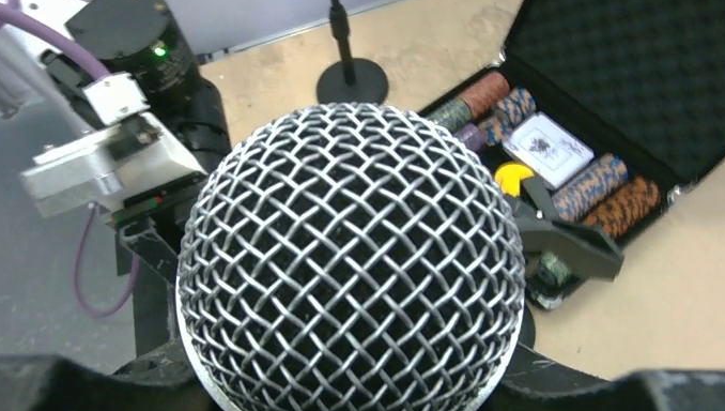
### Is it point <682, 177> or point <514, 39> that's farther from the camera?
point <514, 39>

### Depth to point <372, 319>, please. No need to be exact.
approx. 6 centimeters

### Tell me if point <683, 80> is nearer to the camera than 29 centimeters. Reply YES or NO.
NO

